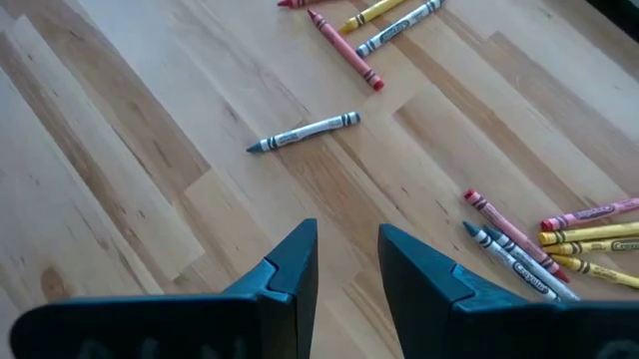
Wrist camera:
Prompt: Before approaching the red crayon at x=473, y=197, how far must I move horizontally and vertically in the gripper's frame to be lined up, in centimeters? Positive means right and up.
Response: [9.8, -4.0]

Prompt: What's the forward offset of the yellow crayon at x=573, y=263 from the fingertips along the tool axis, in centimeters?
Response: 9.5

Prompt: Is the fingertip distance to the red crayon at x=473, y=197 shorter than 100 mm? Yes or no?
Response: no

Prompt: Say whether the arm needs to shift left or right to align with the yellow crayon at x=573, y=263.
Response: right

